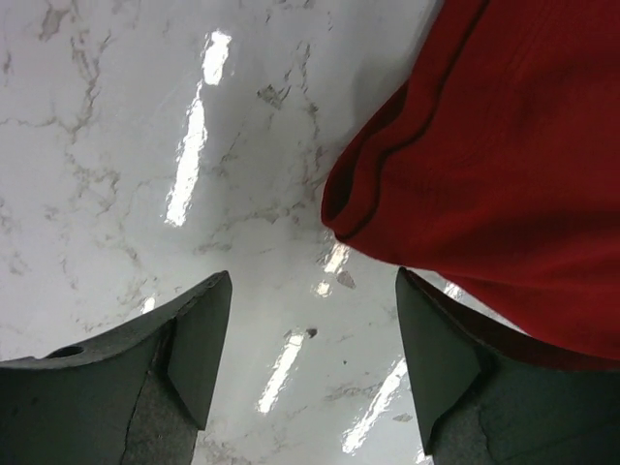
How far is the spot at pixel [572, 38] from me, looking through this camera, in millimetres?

The depth is 127 millimetres.

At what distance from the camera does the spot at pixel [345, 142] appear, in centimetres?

14.4 centimetres.

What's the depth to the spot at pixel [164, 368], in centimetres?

Somewhere near 8.5 centimetres.

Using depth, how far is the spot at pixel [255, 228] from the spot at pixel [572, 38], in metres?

Roughly 0.132 metres.

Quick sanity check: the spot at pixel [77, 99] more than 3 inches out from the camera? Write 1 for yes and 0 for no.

1

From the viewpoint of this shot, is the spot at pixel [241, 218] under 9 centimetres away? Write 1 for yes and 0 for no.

0

